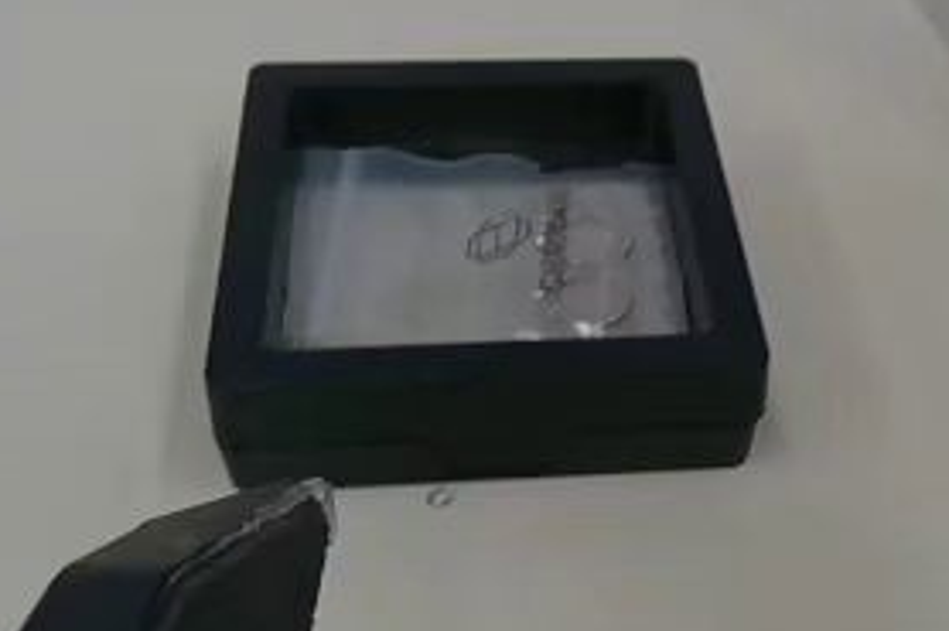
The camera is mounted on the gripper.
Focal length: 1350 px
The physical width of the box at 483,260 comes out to 6.9 cm.
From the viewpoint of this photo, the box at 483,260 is 19.5 cm away.
